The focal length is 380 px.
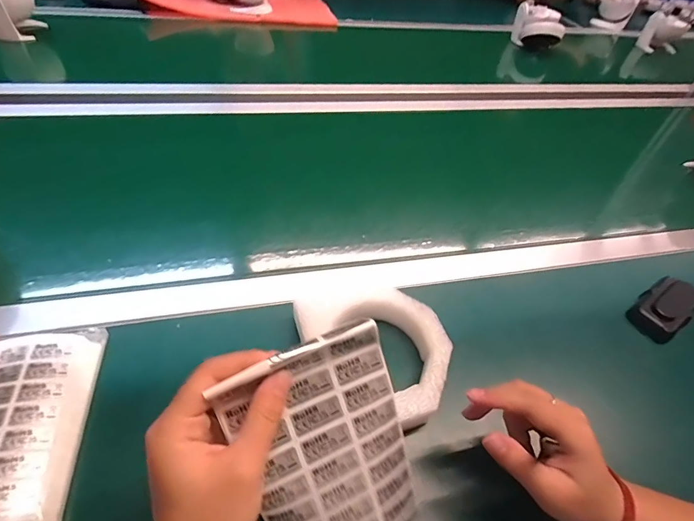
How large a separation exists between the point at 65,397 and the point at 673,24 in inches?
69.09

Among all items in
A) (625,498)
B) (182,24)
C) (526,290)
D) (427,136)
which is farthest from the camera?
(427,136)

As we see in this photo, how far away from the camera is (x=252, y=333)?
15.75 inches

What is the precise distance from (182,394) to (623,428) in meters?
0.504

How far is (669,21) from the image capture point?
119.2 cm

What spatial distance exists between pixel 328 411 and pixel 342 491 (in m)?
0.056

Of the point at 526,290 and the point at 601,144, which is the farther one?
the point at 601,144

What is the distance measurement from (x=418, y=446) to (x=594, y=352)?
273 millimetres

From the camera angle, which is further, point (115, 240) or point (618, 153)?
point (618, 153)

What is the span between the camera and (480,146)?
141.0cm

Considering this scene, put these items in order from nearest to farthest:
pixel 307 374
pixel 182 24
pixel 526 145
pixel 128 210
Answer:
1. pixel 307 374
2. pixel 128 210
3. pixel 182 24
4. pixel 526 145

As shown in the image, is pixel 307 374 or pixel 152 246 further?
pixel 152 246

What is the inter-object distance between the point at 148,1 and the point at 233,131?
0.519 metres

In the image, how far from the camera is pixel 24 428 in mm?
299

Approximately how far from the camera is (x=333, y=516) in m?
0.249

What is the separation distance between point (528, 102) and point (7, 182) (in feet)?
3.456

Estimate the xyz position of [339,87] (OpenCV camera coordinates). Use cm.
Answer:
(-1.6, -35.4, 78.6)

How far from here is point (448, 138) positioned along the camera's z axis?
4.699 feet

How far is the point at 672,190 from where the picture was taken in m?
0.771

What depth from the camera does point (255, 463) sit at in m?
0.203

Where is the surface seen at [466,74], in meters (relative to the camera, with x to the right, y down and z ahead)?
(0.389, -0.603, 1.235)

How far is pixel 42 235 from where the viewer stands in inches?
28.72

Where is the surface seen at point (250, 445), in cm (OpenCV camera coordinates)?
(-5.2, 9.9, 20.4)
